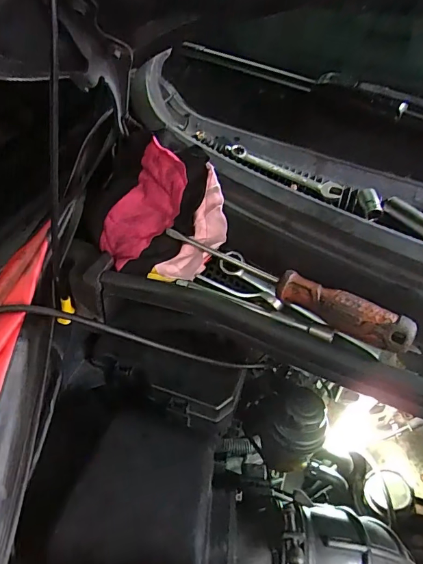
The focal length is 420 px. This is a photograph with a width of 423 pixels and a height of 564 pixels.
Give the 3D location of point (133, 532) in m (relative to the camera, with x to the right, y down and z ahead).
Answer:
(-0.072, 0.229, 0.381)

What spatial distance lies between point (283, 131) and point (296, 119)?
0.067 feet

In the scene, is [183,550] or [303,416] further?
[303,416]

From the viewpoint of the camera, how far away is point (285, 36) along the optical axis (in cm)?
53.4

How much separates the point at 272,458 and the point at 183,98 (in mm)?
514

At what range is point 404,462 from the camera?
2.311ft

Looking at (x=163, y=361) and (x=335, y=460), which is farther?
(x=335, y=460)

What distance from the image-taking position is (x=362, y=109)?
438 millimetres

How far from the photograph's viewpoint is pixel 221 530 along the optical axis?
41.0 centimetres

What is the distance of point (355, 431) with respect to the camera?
64.0cm

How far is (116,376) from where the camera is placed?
0.557 meters

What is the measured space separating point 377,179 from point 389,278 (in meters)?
0.134

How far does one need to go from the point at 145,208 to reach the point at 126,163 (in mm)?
78

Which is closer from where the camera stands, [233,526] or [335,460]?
[233,526]

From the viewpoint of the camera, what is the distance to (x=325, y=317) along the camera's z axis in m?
0.327

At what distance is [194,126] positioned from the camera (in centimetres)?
50.1

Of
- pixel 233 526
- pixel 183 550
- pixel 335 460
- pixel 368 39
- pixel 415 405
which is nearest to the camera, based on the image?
pixel 415 405

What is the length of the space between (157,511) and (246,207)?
0.968ft

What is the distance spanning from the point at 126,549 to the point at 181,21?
0.469 meters

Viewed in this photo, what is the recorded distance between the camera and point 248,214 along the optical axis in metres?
0.382

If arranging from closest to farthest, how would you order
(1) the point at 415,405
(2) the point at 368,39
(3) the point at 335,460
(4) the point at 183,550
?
(1) the point at 415,405 < (4) the point at 183,550 < (2) the point at 368,39 < (3) the point at 335,460

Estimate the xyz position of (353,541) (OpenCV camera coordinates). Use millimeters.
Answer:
(138, 253, 406)

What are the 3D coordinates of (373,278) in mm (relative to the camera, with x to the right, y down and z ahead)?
(128, -2, 330)
